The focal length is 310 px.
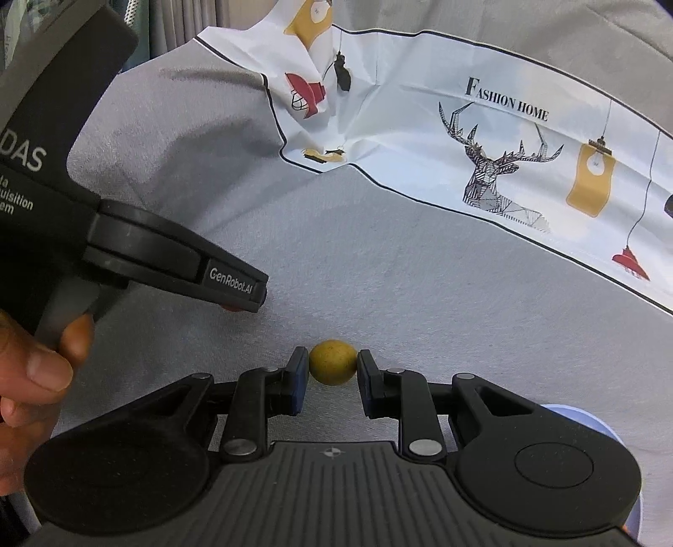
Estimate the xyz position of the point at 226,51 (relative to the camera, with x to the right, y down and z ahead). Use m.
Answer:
(-0.124, -0.265, 0.275)

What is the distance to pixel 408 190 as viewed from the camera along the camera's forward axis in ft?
1.194

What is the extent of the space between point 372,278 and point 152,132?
0.756 ft

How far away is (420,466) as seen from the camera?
0.052m

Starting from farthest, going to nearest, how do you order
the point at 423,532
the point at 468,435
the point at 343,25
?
the point at 343,25, the point at 468,435, the point at 423,532

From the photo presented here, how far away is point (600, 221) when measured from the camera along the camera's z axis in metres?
0.323

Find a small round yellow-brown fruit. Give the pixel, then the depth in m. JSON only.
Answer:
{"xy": [333, 367], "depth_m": 0.137}

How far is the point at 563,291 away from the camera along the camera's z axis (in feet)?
0.862

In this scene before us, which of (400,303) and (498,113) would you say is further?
(498,113)

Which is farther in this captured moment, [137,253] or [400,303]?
[400,303]

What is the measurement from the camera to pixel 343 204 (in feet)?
1.090

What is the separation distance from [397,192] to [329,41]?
225mm

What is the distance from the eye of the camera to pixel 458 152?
1.305 ft

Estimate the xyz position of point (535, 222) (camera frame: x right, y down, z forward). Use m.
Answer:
(0.257, -0.077, 0.338)

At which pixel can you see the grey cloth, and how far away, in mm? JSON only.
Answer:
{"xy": [420, 303], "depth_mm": 255}

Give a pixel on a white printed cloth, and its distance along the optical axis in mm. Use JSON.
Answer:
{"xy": [420, 126], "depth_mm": 413}

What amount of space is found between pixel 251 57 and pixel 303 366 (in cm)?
34.3

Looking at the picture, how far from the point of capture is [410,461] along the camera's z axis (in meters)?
0.054

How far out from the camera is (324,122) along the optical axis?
16.94 inches

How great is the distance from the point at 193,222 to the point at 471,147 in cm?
37.8
